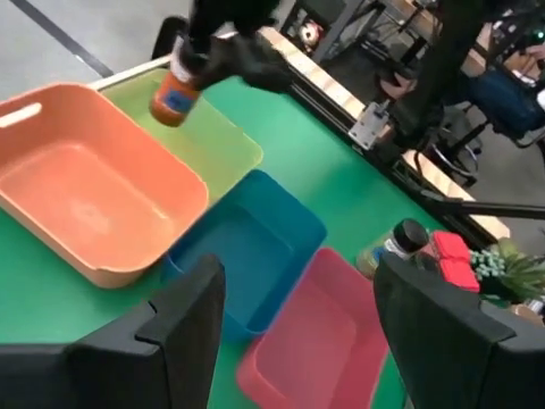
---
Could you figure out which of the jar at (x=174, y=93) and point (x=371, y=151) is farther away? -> point (x=371, y=151)
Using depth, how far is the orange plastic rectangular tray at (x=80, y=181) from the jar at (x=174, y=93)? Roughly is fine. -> 149 millimetres
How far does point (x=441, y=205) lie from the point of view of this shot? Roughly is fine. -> 728 millimetres
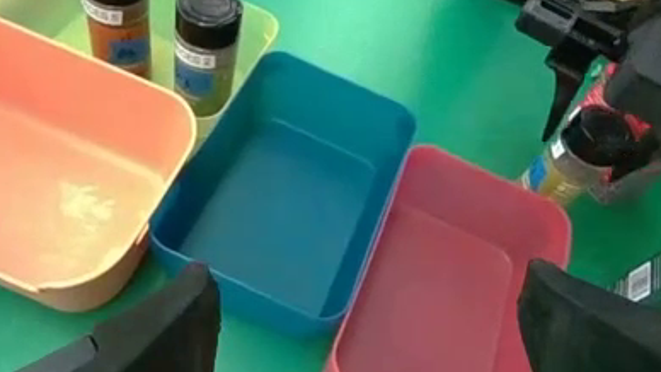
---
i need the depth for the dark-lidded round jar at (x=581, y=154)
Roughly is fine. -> 411 millimetres
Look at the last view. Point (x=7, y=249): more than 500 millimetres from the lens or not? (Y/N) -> N
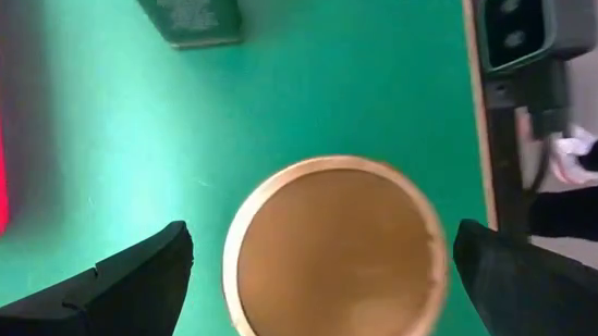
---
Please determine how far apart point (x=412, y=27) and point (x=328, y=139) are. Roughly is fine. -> 83 millimetres
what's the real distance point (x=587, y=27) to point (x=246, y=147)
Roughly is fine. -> 172 millimetres
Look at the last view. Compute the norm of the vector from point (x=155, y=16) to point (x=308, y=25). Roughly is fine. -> 85 millimetres
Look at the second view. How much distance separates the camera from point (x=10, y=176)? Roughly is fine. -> 377 millimetres
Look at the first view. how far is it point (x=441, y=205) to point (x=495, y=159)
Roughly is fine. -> 3175 millimetres
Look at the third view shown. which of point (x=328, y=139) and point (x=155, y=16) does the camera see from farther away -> point (x=328, y=139)
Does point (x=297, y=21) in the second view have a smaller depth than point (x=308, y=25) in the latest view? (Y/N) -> N
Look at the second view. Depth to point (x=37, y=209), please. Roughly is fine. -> 370 millimetres
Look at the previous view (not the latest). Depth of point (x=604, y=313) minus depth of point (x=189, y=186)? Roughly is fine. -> -279 millimetres
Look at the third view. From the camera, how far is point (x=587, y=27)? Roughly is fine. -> 165 millimetres
